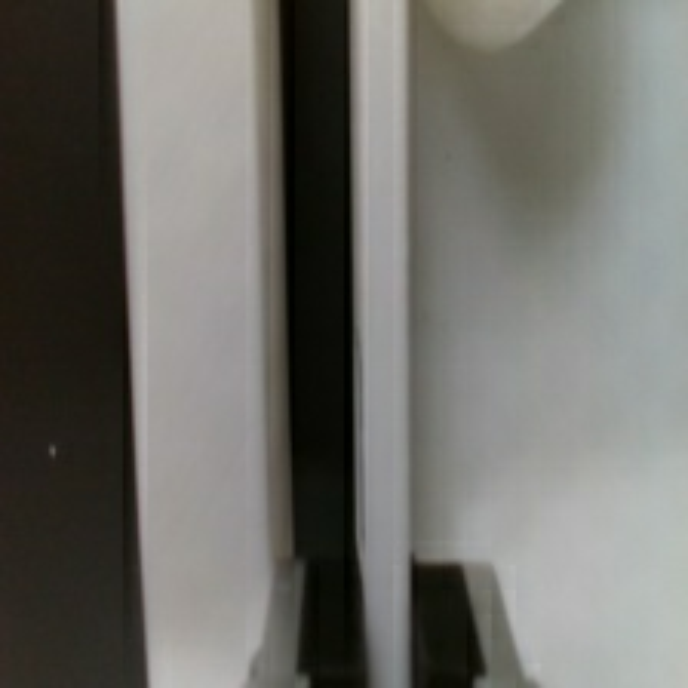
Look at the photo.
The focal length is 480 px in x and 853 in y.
* **the spot at pixel (81, 514) distance from viewpoint (cm):** 10.9
* **camera-to-spot at pixel (72, 72) distance (cm):** 10.2
* **the spot at pixel (53, 121) depth value (cm):** 10.3
* **estimated depth of the spot at pixel (66, 403) (cm):** 10.7
* **measured distance the spot at pixel (66, 403) to the spot at pixel (53, 121) (cm):** 3.4
